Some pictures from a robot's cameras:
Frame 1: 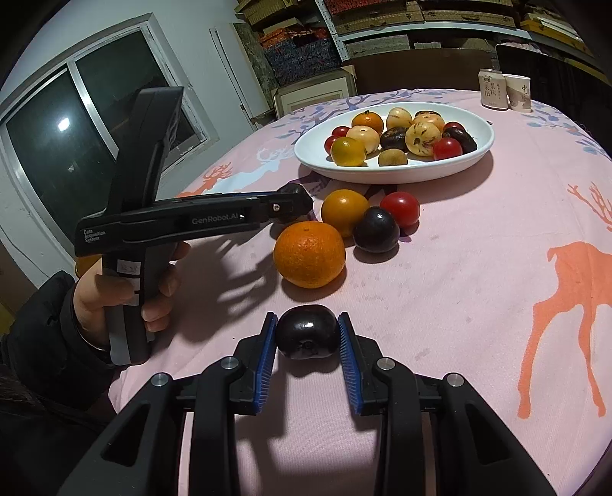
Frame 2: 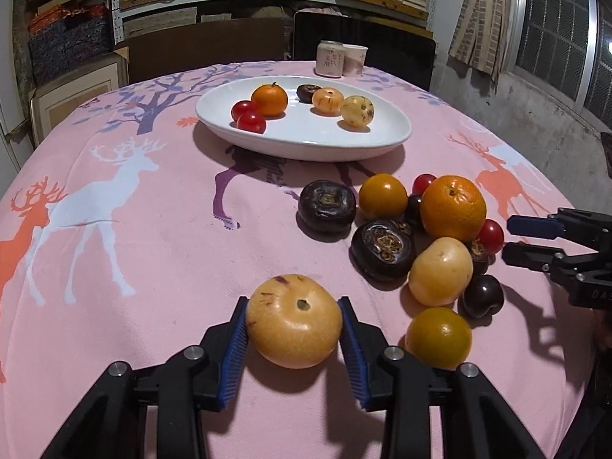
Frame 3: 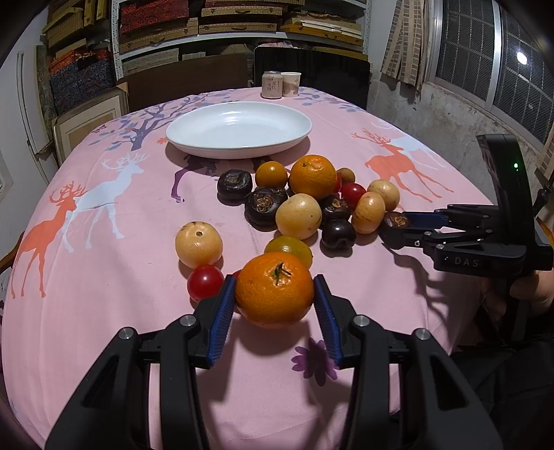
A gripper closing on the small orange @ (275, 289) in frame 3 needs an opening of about 4 cm.
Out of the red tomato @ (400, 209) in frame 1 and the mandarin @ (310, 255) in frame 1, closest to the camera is the mandarin.
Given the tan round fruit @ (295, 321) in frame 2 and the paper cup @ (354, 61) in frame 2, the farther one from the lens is the paper cup.
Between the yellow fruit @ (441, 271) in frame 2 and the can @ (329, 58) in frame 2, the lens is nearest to the yellow fruit.
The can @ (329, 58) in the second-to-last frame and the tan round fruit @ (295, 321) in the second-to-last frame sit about 59 cm from each other.
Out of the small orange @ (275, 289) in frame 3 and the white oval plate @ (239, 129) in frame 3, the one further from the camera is the white oval plate.
